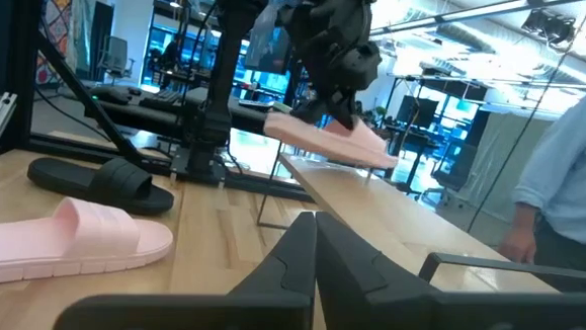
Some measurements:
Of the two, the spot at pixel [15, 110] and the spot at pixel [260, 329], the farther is the spot at pixel [15, 110].
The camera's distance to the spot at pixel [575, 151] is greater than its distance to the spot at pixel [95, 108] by 46.5 cm.
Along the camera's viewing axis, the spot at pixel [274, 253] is 7.4 cm out.
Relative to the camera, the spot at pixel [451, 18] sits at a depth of 402.0 cm.
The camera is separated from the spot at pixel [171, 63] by 417.3 cm.
